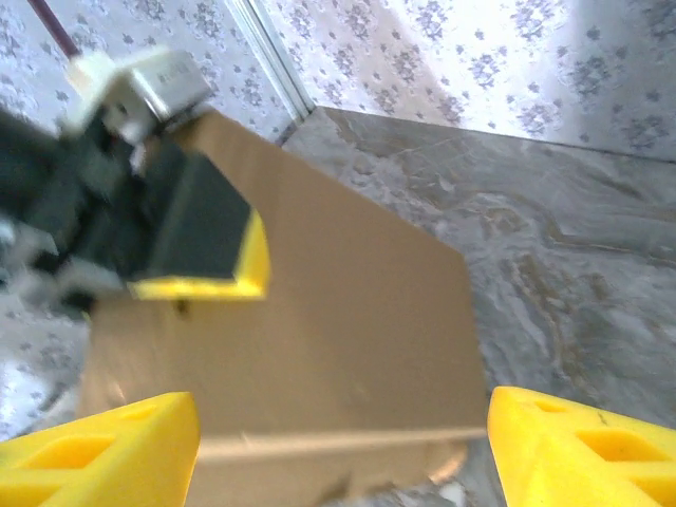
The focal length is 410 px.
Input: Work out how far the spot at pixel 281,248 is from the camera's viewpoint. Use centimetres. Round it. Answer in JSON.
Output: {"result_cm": 22}
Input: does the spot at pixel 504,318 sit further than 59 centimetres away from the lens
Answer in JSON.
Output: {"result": false}
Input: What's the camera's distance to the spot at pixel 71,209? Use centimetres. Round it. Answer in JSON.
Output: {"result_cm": 13}
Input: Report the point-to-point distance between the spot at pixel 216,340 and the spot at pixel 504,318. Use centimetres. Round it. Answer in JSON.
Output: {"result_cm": 33}
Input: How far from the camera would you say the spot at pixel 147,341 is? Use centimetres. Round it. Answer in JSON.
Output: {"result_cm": 17}
